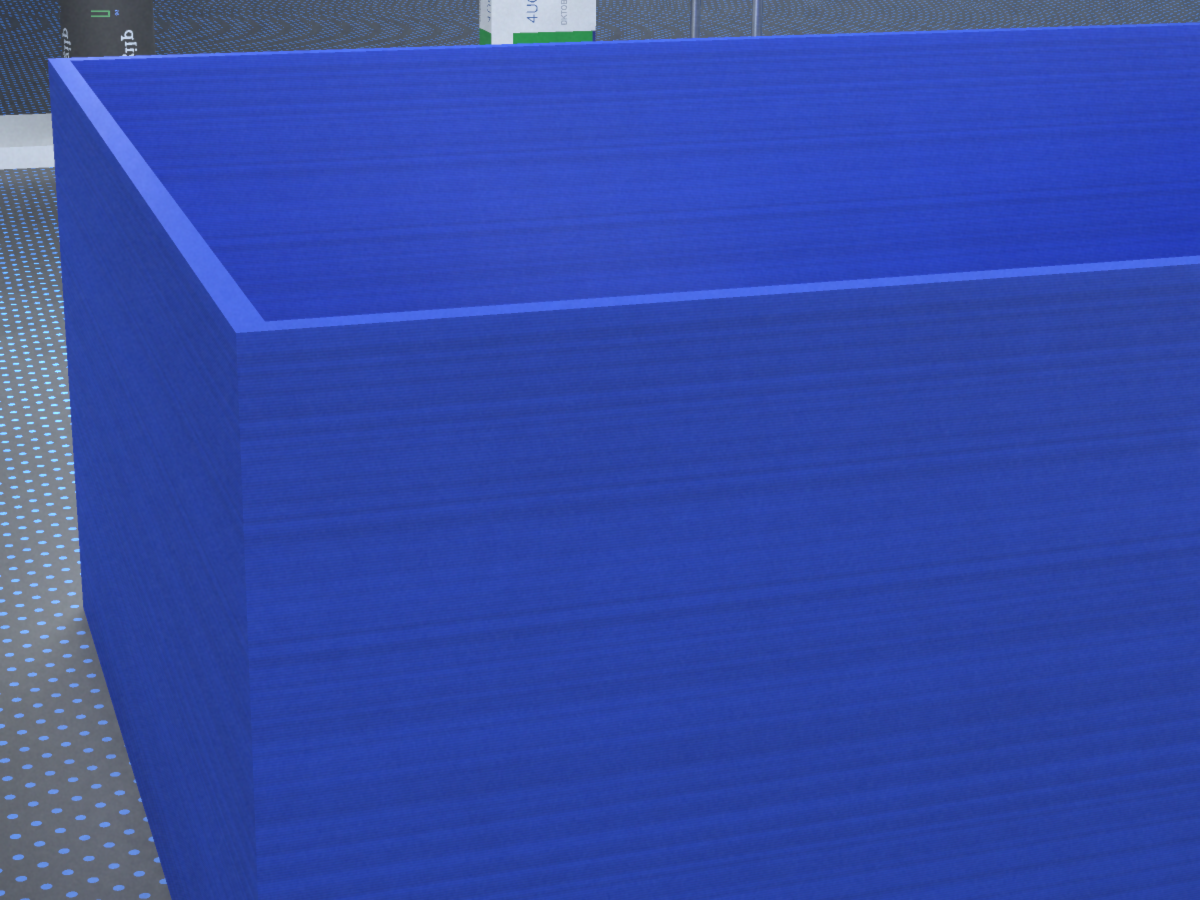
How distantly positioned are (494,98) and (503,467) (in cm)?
40.9

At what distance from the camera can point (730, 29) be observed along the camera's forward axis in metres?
2.601

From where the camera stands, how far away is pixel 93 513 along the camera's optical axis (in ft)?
2.597

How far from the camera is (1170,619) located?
547 mm

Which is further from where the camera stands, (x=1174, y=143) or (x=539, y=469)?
(x=1174, y=143)

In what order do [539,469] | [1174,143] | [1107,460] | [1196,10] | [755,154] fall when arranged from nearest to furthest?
[539,469] → [1107,460] → [755,154] → [1174,143] → [1196,10]

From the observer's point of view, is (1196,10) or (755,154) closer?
(755,154)

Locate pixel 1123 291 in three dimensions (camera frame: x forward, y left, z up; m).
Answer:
(0.513, -0.124, 0.038)

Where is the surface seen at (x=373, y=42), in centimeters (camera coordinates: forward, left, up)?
(244.7, 25.6, 46.0)

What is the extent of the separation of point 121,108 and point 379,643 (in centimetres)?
39.6

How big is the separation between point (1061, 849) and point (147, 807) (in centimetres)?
30.2

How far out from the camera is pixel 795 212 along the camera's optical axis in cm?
91.5

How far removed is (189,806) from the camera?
23.36 inches

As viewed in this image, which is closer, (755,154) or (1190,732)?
(1190,732)

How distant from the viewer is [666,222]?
0.897 metres

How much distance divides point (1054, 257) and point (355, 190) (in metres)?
0.319

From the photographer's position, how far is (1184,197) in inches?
38.42

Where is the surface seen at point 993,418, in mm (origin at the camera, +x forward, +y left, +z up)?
(512, -93, 7)

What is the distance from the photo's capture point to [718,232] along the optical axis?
0.906 meters

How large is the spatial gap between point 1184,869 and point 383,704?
23.0 cm

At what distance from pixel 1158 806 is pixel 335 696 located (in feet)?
0.738

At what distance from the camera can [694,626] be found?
1.648 feet

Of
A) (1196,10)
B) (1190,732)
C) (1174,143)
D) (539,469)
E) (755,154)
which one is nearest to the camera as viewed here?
(539,469)
